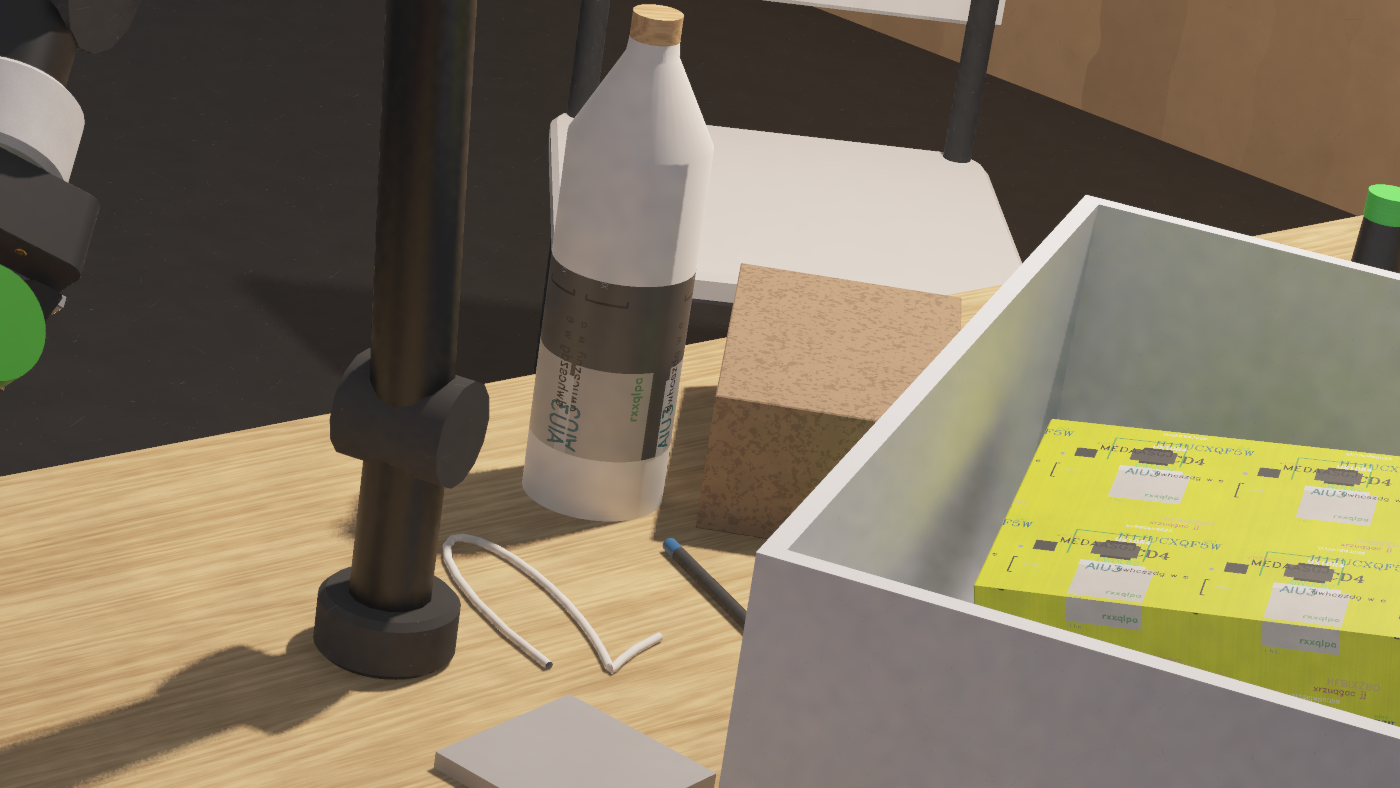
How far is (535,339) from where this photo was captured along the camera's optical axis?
399.2 centimetres

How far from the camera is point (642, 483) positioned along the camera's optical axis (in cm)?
205.3

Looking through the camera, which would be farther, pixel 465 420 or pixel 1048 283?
pixel 1048 283

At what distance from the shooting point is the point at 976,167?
11.006 ft

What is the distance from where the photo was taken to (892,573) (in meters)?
1.76

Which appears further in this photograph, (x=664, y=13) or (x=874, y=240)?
(x=874, y=240)

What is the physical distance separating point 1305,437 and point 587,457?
43.7 centimetres

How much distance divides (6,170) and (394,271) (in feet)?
1.27

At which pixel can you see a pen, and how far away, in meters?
(705,580), 1.979 meters

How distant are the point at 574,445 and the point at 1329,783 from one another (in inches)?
26.81

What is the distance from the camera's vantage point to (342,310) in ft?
13.10

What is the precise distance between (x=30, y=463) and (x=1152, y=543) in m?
1.93

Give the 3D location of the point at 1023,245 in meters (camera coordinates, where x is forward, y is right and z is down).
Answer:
(4.532, 0.436, -0.200)

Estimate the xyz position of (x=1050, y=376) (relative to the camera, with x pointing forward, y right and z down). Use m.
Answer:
(2.043, 0.213, -0.011)

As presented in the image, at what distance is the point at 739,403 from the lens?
2027mm

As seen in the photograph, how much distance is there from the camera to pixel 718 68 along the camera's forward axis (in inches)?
199.47

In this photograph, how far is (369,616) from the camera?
5.970ft
